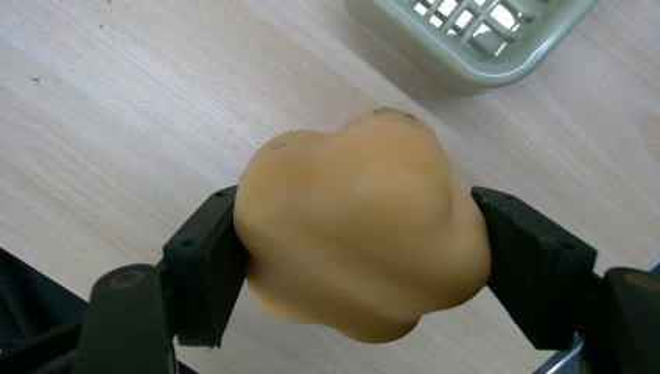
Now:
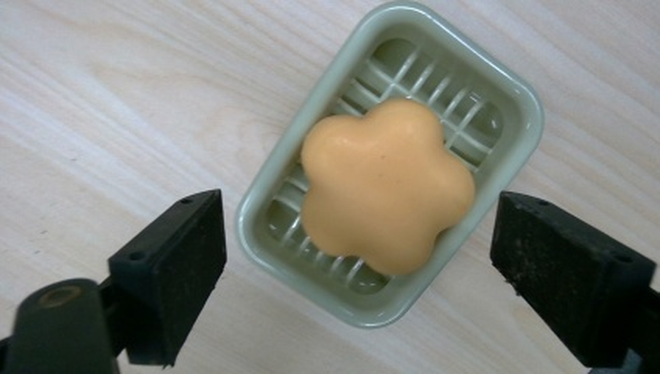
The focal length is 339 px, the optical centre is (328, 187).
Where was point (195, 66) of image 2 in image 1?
out of view
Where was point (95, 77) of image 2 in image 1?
out of view
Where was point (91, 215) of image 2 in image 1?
out of view
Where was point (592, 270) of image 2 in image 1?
on the gripper
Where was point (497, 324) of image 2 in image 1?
[615, 137]
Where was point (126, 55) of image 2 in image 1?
out of view
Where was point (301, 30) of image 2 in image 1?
out of view
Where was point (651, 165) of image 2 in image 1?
out of view
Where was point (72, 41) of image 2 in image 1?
out of view
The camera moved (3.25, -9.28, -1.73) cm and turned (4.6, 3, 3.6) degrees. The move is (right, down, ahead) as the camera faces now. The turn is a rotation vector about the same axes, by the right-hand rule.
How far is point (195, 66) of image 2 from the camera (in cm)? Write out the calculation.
Match in image 1: out of view, so can't triangulate
Estimated depth: about 16.2 cm
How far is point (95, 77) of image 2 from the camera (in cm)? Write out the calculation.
Match in image 1: out of view, so can't triangulate
Estimated depth: about 16.3 cm
